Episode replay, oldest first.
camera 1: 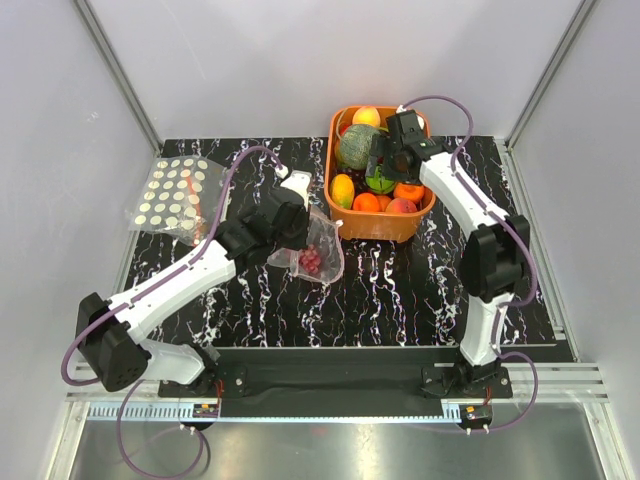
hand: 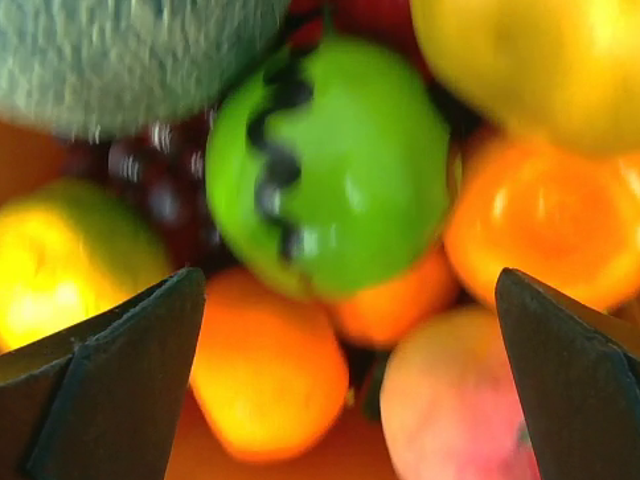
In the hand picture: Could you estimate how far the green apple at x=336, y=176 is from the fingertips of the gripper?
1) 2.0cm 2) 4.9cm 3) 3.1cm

3)

